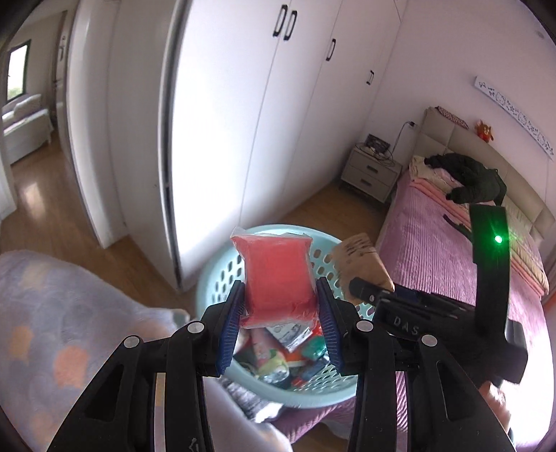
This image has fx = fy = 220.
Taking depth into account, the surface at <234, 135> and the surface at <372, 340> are 69.2 centimetres apart.
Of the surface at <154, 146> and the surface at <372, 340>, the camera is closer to the surface at <372, 340>.
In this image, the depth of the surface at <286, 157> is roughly 104.8 centimetres.
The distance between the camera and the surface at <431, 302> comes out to 15.6 centimetres.
